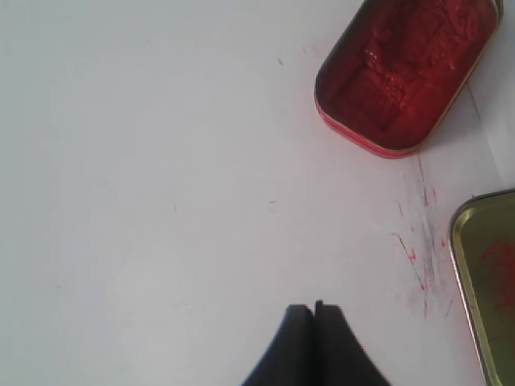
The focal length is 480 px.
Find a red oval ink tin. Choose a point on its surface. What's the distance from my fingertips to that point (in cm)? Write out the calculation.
Where the fingertips would meet: at (313, 340), depth ≈ 12.0 cm
Red oval ink tin: at (404, 57), depth ≈ 32.3 cm
Ahead = object depth - fingertip depth = 32.3 - 12.0 = 20.3 cm
Right of the fingertips ≈ 6.4 cm
Down from the fingertips ≈ -13.5 cm
Straight-line distance = √(ahead² + right² + down²) = √(20.3² + 6.4² + (-13.5)²) = 25.2 cm
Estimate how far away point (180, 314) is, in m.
0.308
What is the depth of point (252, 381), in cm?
8.1
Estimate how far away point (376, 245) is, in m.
0.311
